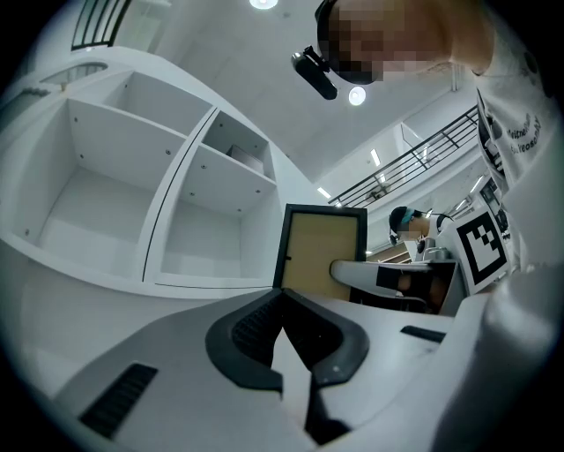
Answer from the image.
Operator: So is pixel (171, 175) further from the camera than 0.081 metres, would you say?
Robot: yes
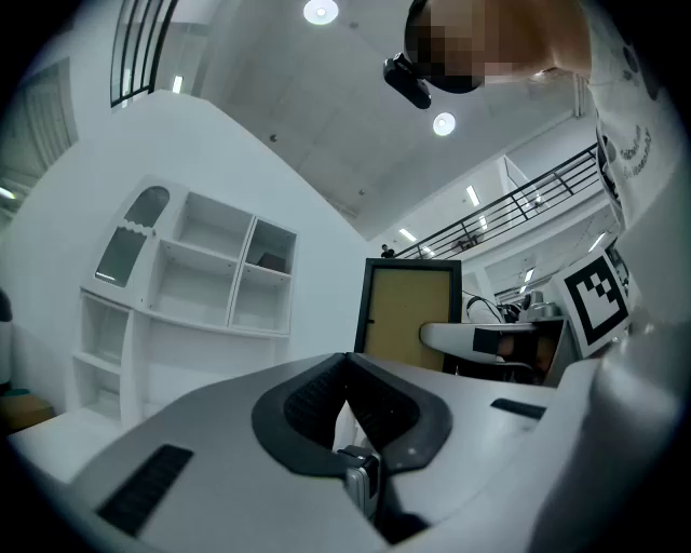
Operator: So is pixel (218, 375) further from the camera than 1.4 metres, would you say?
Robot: no
